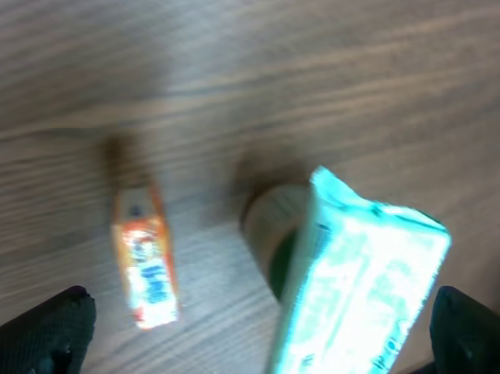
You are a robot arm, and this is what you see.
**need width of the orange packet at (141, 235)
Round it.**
Somewhere near 1 inch.

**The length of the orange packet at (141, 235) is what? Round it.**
It measures roughly 3 inches.

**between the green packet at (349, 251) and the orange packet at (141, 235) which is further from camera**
The orange packet, by depth.

